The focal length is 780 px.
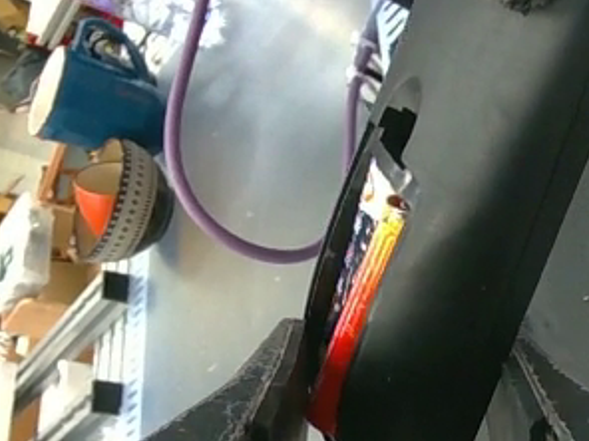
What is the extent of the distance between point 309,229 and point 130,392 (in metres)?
0.280

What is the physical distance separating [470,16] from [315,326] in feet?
0.198

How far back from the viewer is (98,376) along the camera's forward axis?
2.547 feet

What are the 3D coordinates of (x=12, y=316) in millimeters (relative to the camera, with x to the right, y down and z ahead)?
(-936, 327, 2775)

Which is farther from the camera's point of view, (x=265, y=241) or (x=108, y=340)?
(x=108, y=340)

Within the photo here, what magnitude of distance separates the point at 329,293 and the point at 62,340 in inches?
29.77

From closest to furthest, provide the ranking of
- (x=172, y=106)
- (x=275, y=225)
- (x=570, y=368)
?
(x=570, y=368) → (x=172, y=106) → (x=275, y=225)

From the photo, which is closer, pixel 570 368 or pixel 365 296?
pixel 365 296

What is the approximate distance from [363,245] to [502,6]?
4.2cm

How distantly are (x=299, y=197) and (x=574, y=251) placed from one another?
0.245 meters

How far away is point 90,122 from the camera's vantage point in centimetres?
72.3

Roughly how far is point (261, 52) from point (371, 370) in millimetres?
563

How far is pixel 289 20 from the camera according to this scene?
62.2 centimetres

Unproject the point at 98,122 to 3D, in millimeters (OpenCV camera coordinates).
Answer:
(-171, -87, 727)

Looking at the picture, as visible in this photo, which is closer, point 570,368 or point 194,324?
point 570,368

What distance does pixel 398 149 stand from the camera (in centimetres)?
11.5

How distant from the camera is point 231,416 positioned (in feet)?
0.316

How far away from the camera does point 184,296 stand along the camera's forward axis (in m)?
0.654

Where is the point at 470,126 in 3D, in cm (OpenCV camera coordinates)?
(2.3, -1.2, 9.8)

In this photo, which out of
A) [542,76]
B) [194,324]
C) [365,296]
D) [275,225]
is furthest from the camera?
[194,324]

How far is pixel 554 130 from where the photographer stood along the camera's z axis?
0.091 m

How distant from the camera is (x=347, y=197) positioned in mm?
130

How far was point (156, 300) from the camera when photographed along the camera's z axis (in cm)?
70.2
